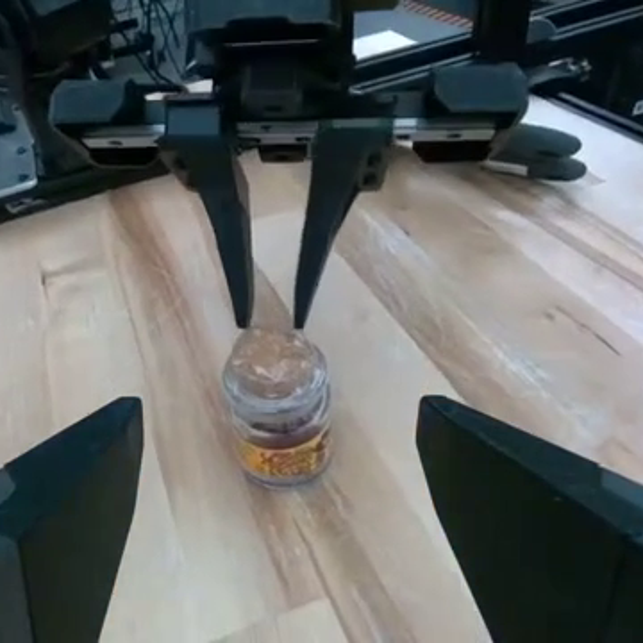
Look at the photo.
Which vertical image direction should the gripper follow to line up with the orange label?
A. down
B. up
A. down
Can you tell me whether the jar is within 2 inches of the gripper's fingertips in a straight line?
A. Yes
B. No
B. No
